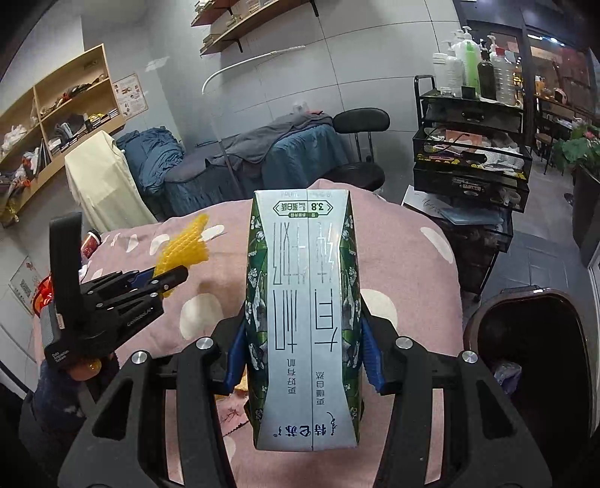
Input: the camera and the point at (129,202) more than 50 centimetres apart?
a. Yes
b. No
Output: a
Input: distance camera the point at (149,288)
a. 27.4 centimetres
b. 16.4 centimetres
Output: b
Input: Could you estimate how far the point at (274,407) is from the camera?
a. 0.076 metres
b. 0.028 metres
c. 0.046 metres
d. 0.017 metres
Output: a
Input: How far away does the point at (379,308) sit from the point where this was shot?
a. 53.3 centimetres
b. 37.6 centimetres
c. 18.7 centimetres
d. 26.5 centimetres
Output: c
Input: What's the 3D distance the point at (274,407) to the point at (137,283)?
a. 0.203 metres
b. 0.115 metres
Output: a
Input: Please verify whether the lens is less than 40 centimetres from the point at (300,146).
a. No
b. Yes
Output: a
